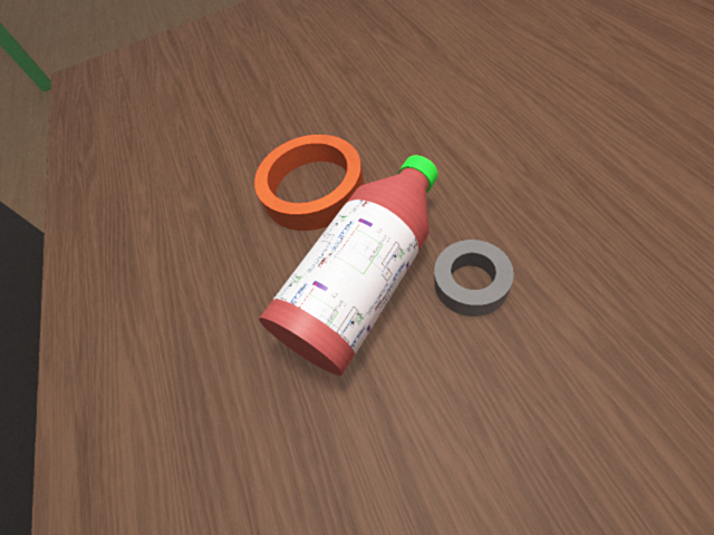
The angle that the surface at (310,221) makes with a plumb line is 0 degrees.
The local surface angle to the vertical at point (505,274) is 90 degrees.
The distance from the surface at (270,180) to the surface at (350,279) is 0.17 meters.
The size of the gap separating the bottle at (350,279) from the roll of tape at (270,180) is 0.02 meters.
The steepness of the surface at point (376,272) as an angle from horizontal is 49 degrees.
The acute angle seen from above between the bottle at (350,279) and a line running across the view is 58 degrees.
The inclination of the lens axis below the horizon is 57 degrees.
